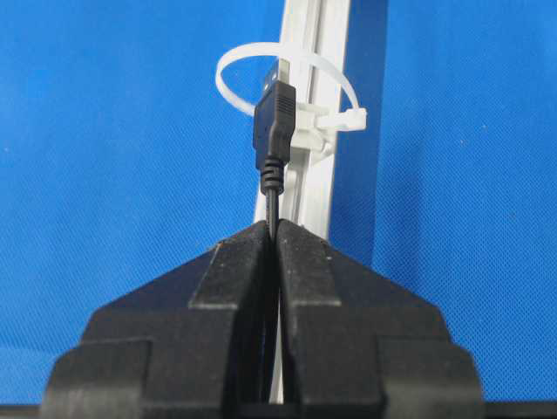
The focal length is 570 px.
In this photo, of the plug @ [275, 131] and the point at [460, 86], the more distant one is the point at [460, 86].
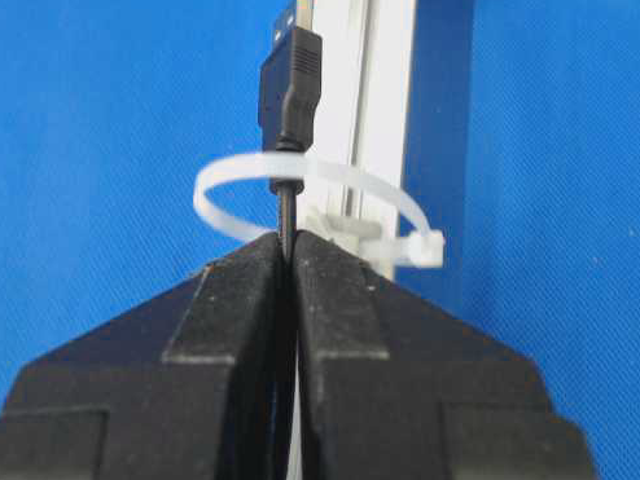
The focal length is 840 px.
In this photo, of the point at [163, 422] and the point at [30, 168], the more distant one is the point at [30, 168].
